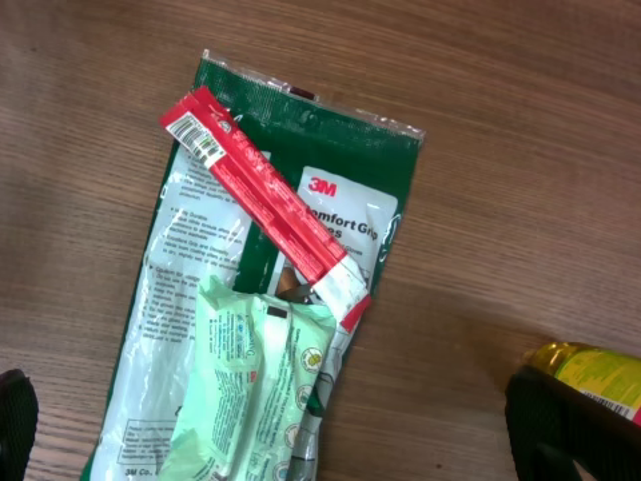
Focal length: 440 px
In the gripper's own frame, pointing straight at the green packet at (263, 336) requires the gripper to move down.
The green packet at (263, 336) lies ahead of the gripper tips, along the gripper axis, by 10.6 centimeters.
